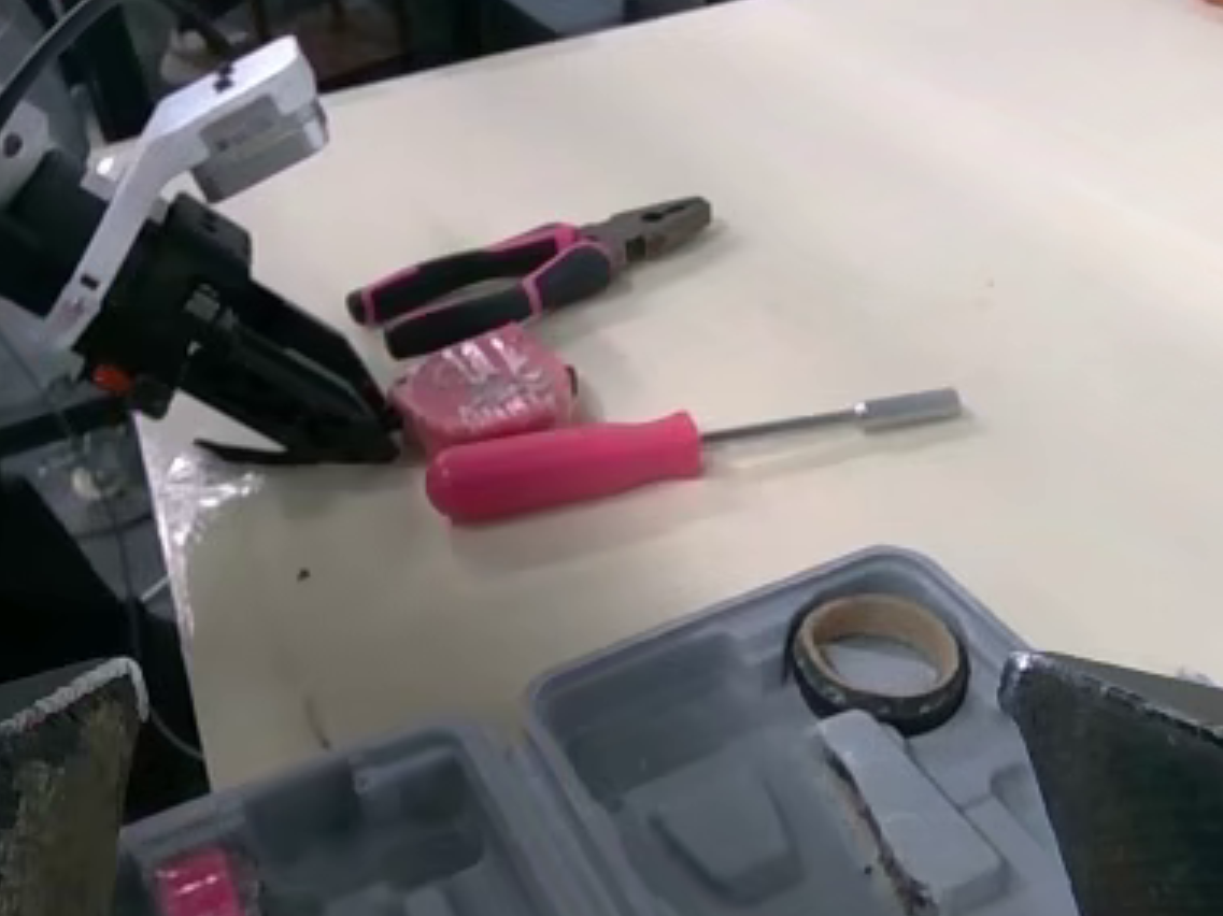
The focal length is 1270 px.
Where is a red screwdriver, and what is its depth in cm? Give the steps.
Location: (521, 475)
Edges: (426, 491), (958, 402)
Span in pixels = √((958 − 426)² + (491 − 402)²) = 539 px
Actual span ≈ 17.5 cm
Distance = focal length × actual span ÷ span in pixels = 1270 × 17.5 ÷ 539 = 41.2 cm
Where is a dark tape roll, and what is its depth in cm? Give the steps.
Location: (879, 614)
Edges: (790, 639), (966, 679)
Span in pixels = √((966 − 790)² + (679 − 639)²) = 180 px
Actual span ≈ 4.3 cm
Distance = focal length × actual span ÷ span in pixels = 1270 × 4.3 ÷ 180 = 30.3 cm
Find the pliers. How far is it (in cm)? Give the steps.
Location: (540, 269)
Edges: (370, 325), (711, 215)
Span in pixels = √((711 − 370)² + (325 − 215)²) = 358 px
Actual span ≈ 14.7 cm
Distance = focal length × actual span ÷ span in pixels = 1270 × 14.7 ÷ 358 = 52.1 cm
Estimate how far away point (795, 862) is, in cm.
27.9
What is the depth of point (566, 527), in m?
0.392
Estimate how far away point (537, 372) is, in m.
0.436
